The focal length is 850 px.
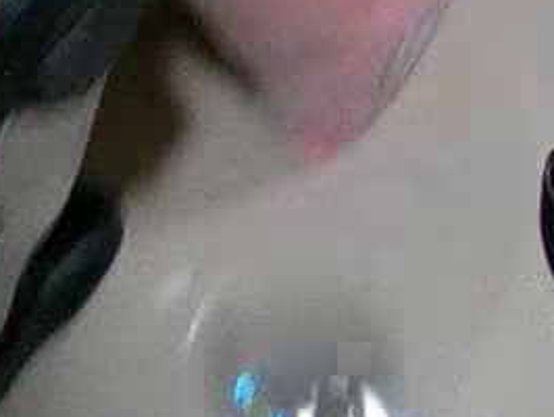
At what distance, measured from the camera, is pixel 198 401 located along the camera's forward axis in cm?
57.4

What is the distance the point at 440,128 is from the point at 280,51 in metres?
0.179

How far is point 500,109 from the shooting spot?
1.954 feet

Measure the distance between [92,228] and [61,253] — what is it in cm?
2.7

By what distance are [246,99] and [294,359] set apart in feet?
0.600

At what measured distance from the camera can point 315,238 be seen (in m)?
0.590

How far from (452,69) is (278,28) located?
0.213m

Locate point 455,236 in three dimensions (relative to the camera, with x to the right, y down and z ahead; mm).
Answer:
(117, 17, 582)

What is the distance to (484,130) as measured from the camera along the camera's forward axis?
1.947ft

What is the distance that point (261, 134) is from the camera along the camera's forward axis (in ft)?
1.987

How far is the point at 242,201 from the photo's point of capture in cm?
59.8

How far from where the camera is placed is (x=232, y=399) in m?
0.572

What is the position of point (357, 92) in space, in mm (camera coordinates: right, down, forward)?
(49, -72, 531)

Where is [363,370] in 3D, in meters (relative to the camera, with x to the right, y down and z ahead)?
(0.054, 0.102, 0.571)

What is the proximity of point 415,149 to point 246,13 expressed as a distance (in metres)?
0.220

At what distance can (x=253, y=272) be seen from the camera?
1.930 ft

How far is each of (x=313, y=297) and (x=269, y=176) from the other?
8.8 centimetres

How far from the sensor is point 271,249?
0.591 m

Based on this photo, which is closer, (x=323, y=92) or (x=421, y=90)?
(x=323, y=92)
